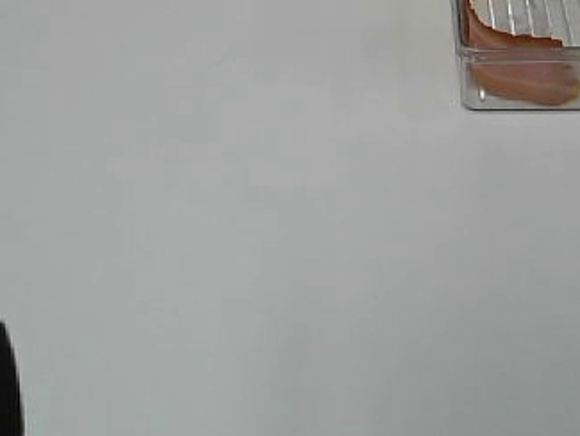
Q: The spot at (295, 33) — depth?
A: 0.509 m
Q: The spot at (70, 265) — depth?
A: 0.425 m
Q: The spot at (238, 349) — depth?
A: 0.393 m
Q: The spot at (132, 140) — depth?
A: 0.468 m
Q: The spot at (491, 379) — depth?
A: 0.375 m
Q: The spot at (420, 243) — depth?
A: 0.417 m
